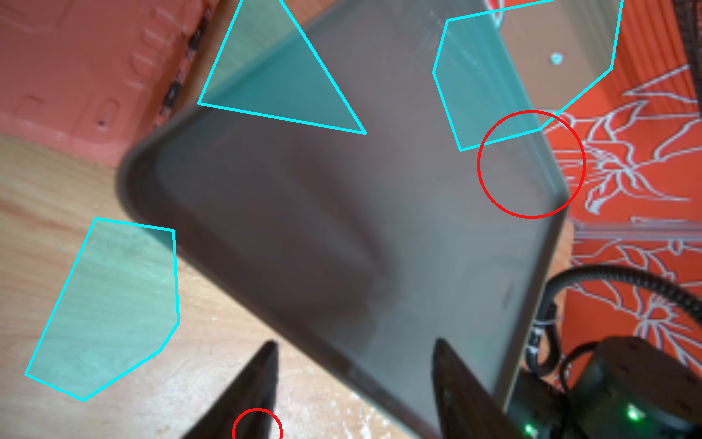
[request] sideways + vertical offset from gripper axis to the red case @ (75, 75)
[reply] Left 19.2 cm, up 9.1 cm.
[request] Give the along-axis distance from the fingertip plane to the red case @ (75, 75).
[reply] 12.8 cm.
